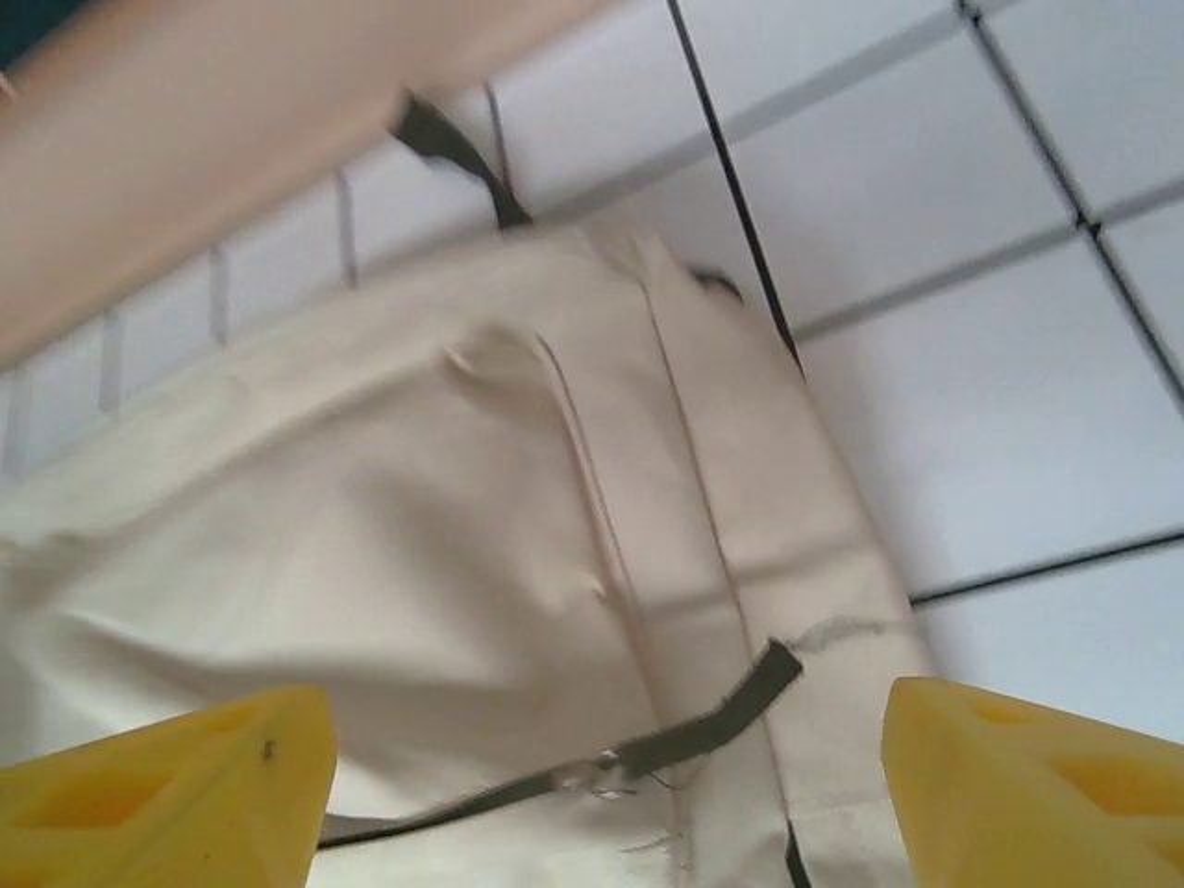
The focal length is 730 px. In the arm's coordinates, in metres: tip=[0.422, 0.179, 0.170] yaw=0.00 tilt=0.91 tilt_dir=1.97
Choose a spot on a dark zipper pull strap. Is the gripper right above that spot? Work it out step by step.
Dark zipper pull strap: at (718, 716)
Where the gripper would land: (820, 717)
Gap right in the picture ~ -0.014 m
Gap up in the picture ~ 0.000 m
Picture right, in the arm's axes = (cos(yaw), sin(yaw)) = (cos(0.00), sin(0.00)) = (1.000, 0.000)
Picture up, in the arm's axes = (-sin(yaw), cos(yaw)) = (0.000, 1.000)
Move = gap right * picture right + gap up * picture up = -0.014 * (1.000, 0.000) + 0.000 * (0.000, 1.000) = (-0.014, 0.000) m
Goal = tip + move = (0.422, 0.179) + (-0.014, 0.000) = (0.408, 0.179) m
Length of the move = sqrt((-0.014)**2 + 0.000**2) = 0.014 m
Lined up (within 0.02 m)? 0.014 < 0.02, so yes
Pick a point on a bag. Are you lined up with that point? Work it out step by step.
Bag: at (407, 555)
Where the gripper would land: (820, 717)
Gap right in the picture ~ -0.105 m
Gap up in the picture ~ 0.047 m
Picture right, in the arm's axes = (cos(yaw), sin(yaw)) = (cos(0.00), sin(0.00)) = (1.000, 0.000)
Picture up, in the arm's axes = (-sin(yaw), cos(yaw)) = (0.000, 1.000)
Move = gap right * picture right + gap up * picture up = -0.105 * (1.000, 0.000) + 0.047 * (0.000, 1.000) = (-0.105, 0.047) m
Goal = tip + move = (0.422, 0.179) + (-0.105, 0.047) = (0.317, 0.226) m
Length of the move = sqrt((-0.105)**2 + 0.047**2) = 0.115 m
Lined up (within 0.02 m)? 0.115 >= 0.02, so no
